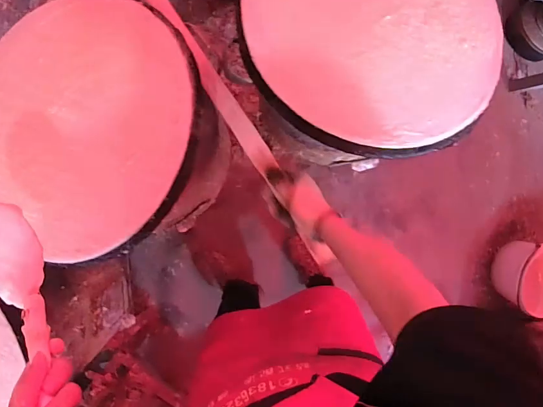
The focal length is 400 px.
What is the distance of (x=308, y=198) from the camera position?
575 mm

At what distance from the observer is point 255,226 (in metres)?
1.31

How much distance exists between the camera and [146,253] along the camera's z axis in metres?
1.29

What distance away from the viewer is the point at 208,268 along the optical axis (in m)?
1.27

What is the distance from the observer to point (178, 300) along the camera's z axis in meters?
1.29

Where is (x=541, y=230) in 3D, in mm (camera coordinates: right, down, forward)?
(1127, 112, 1369)

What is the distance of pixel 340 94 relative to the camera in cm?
48.1

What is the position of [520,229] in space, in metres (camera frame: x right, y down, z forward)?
(1.007, 0.105, 1.369)

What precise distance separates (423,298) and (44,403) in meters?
0.35

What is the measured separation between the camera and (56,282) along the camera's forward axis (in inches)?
25.56

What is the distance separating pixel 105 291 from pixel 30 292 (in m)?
0.55

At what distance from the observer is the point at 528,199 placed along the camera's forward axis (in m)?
1.35

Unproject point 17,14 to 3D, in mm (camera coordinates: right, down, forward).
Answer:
(-578, -428, 684)

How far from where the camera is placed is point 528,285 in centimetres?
112.0

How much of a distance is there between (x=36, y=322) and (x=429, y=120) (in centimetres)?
50.7
